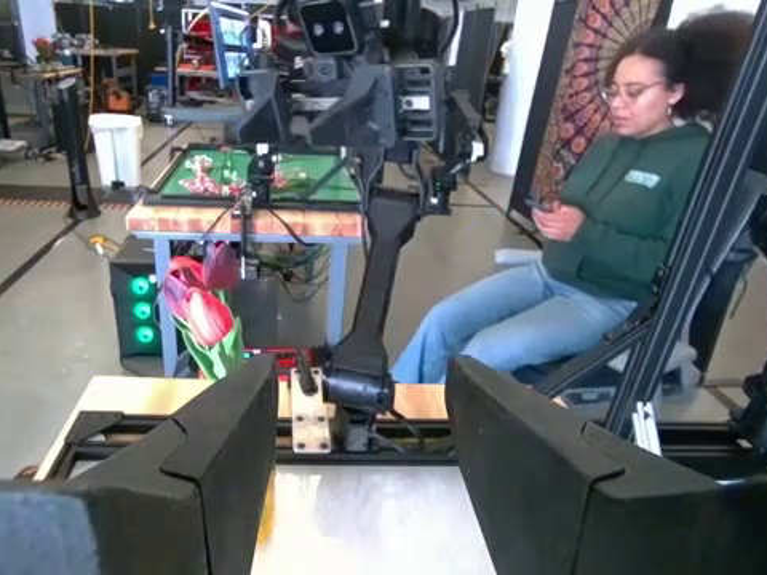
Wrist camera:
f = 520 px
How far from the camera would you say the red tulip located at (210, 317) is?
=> 39.8 centimetres
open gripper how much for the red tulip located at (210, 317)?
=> 3.5 centimetres
